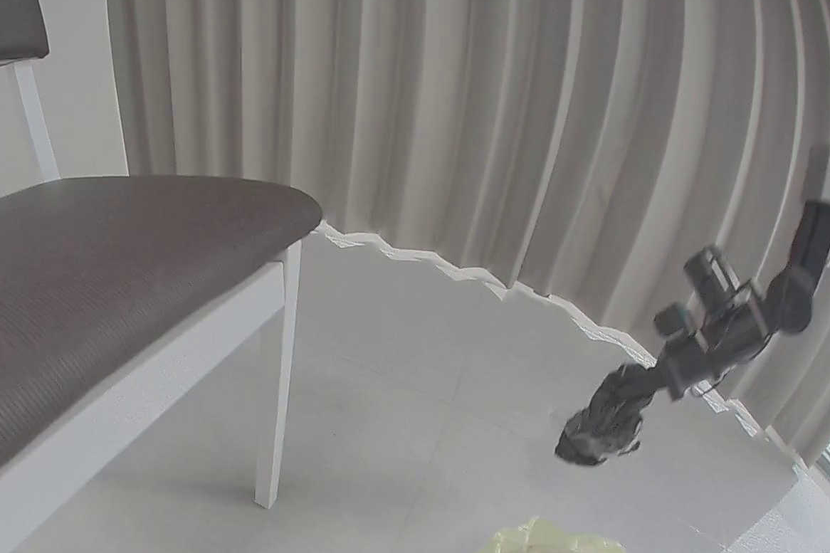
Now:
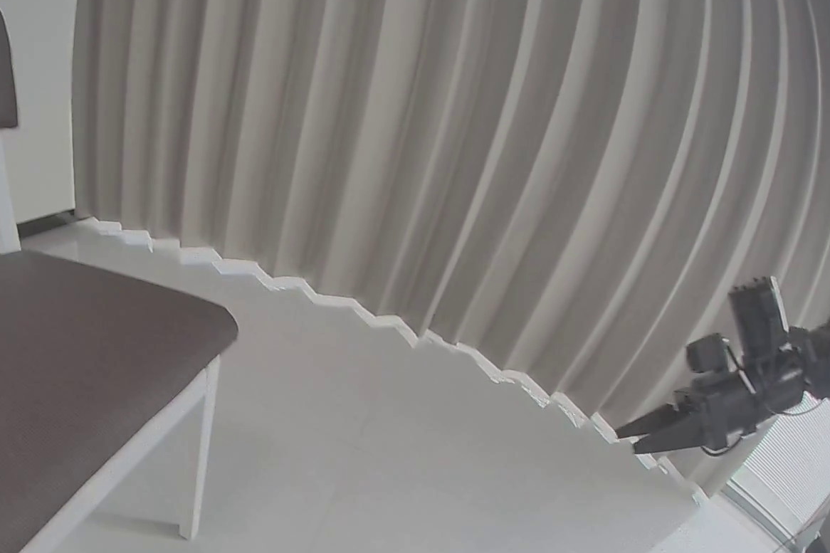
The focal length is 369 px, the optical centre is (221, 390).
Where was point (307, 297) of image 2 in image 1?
[382, 253]
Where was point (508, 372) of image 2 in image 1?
[606, 329]
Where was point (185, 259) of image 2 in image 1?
hidden
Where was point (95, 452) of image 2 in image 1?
[128, 328]
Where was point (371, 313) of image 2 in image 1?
[453, 265]
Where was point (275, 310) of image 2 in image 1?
[348, 267]
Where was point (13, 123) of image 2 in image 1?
[44, 51]
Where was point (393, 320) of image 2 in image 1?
[478, 272]
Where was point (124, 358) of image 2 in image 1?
[175, 233]
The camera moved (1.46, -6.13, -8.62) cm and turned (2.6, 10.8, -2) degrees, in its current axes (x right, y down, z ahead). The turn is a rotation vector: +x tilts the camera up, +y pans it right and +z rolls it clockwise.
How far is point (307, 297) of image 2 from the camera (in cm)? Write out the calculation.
Match in image 1: (382, 253)
Lens distortion: too large to triangulate
Depth by eye ≈ 148.6 cm
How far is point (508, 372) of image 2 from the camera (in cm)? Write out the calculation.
Match in image 1: (606, 329)
Lens distortion: too large to triangulate
Depth by eye ≈ 120.4 cm
